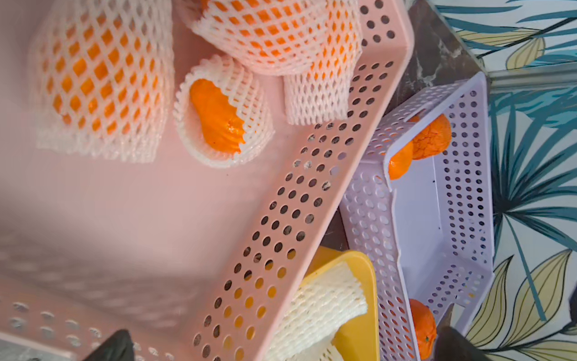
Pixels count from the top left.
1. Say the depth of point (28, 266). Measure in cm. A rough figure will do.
About 19 centimetres from the camera.
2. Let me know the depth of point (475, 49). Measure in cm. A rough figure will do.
Point (475, 49) sits about 62 centimetres away.
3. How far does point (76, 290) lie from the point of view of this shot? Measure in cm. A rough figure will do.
I'd estimate 21 centimetres.
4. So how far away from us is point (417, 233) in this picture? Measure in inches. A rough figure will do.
Approximately 20 inches.
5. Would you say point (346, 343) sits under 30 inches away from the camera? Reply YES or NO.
YES
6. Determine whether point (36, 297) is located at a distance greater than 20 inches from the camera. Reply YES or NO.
NO
